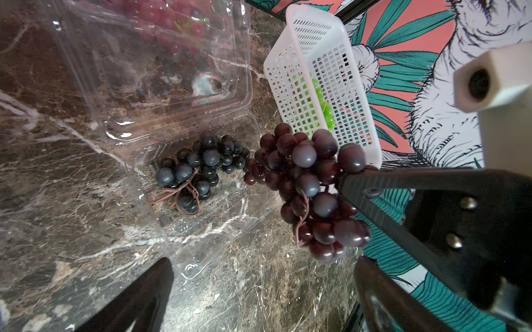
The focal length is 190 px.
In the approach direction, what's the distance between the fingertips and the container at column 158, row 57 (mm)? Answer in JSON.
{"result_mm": 212}
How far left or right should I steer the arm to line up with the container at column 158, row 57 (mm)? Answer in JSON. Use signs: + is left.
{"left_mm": 134}
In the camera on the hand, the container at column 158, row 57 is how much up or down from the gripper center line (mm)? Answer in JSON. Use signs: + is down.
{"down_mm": -91}
